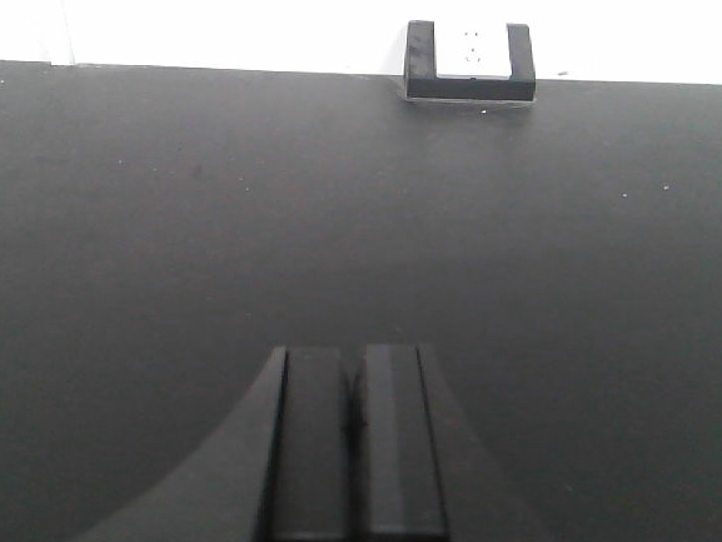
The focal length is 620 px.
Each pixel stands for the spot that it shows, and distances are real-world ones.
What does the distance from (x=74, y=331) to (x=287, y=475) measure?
0.302 metres

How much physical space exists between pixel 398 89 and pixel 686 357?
49.5 cm

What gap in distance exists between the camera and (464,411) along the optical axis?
0.308m

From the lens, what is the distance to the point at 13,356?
33.0 centimetres

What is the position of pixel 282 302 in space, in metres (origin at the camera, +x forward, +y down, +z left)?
(0.380, 0.019, 0.048)

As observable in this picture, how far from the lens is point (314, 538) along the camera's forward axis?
0.078 meters

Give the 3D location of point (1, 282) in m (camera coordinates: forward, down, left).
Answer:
(0.386, 0.007, 0.224)

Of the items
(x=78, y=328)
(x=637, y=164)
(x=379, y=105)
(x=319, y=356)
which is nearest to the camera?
(x=319, y=356)

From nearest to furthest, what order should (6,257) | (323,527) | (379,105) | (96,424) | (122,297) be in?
(323,527) → (96,424) → (122,297) → (6,257) → (379,105)

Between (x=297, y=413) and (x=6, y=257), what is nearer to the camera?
(x=297, y=413)

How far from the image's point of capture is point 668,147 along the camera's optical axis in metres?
0.613

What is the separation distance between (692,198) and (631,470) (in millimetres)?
322

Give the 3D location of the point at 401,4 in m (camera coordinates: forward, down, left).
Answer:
(0.735, -0.324, -0.049)

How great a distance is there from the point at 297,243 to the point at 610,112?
44.2 cm

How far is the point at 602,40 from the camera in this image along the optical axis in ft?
2.493

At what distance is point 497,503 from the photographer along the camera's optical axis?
0.079 meters

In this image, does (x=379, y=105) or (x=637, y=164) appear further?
(x=379, y=105)

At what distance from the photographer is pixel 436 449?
90mm

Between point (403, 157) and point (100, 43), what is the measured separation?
1.472 ft

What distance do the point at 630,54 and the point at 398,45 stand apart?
29.1 cm

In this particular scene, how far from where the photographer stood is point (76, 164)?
1.750 ft

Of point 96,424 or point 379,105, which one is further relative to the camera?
point 379,105

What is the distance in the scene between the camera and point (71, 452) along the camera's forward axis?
27.9cm
